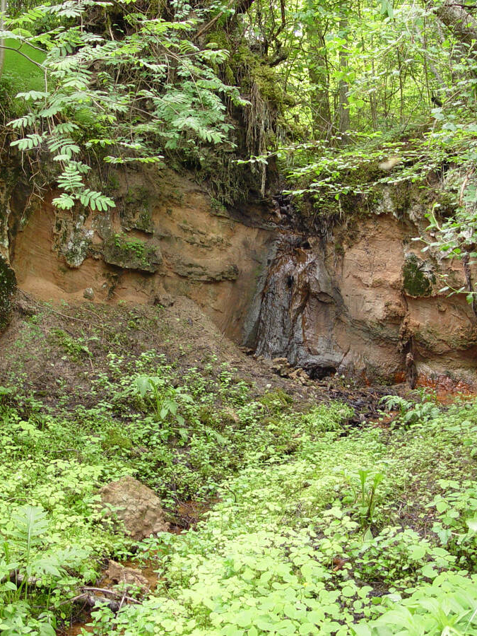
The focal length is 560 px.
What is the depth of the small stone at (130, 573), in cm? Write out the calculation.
Edge pixels: (106, 570), (149, 585)
Actual size ≈ 32.6 cm
Apparent size = sqrt((149 - 106)^2 + (585 - 570)^2) = 46 px
Depth = focal length * actual size / apparent size = 560 * 32.6 / 46 = 396.9 cm
